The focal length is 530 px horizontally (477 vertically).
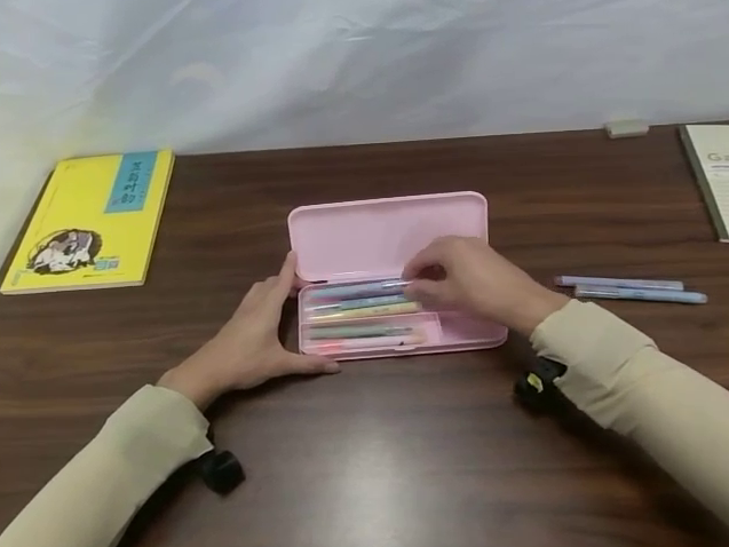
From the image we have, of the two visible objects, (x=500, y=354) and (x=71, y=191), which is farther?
(x=71, y=191)

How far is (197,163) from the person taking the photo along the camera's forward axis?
742 mm

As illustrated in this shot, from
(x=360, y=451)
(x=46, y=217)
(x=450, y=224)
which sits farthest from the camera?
(x=46, y=217)

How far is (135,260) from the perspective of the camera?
0.602 metres

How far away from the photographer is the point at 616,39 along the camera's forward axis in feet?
1.924

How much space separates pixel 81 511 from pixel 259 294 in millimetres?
236

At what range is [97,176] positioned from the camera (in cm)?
68.7

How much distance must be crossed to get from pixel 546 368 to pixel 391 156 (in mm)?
408

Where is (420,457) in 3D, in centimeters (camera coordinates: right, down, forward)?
(4.6, 17.1, 47.4)

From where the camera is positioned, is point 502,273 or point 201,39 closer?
point 502,273

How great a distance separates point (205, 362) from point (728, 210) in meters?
0.581

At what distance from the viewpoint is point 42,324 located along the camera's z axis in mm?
570

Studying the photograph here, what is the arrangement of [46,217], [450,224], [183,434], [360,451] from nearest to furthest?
[183,434] < [360,451] < [450,224] < [46,217]

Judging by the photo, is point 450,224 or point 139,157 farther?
point 139,157

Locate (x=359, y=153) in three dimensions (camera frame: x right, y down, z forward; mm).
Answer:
(-7, -190, 739)

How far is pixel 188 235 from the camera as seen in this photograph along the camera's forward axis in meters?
0.648

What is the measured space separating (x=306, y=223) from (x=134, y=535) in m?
0.335

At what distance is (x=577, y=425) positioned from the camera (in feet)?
1.609

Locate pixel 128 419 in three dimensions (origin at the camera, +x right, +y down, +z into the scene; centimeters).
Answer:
(-18.8, 12.8, 42.6)

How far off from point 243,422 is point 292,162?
0.398 m

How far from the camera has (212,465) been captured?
446mm

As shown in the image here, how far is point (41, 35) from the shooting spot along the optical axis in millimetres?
514

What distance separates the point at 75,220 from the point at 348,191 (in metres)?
0.349
